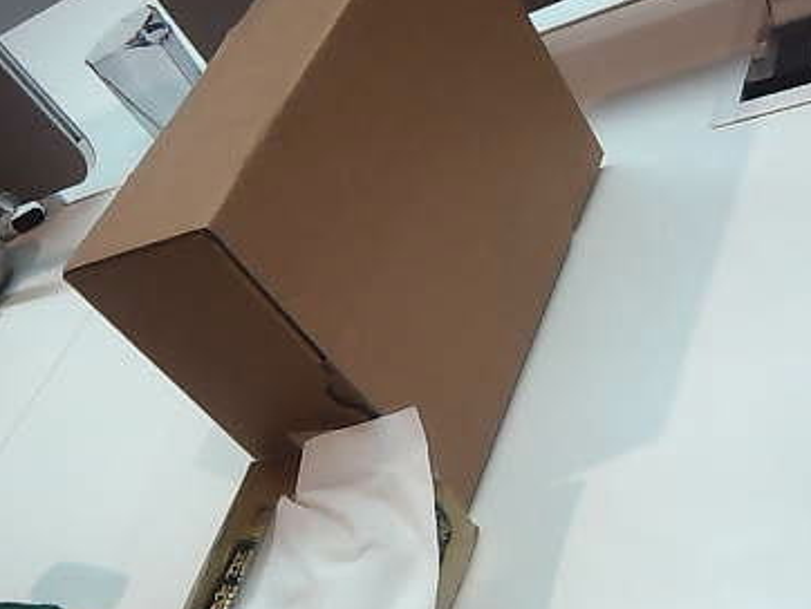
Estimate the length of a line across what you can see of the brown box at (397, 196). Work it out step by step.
True size ≈ 24.3 cm
Edge pixels: (234, 432), (524, 15)
Size in pixels = sqrt((524 - 234)^2 + (432 - 15)^2) = 508 px
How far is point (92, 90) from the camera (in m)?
1.224
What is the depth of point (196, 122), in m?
0.413
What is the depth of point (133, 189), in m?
0.406
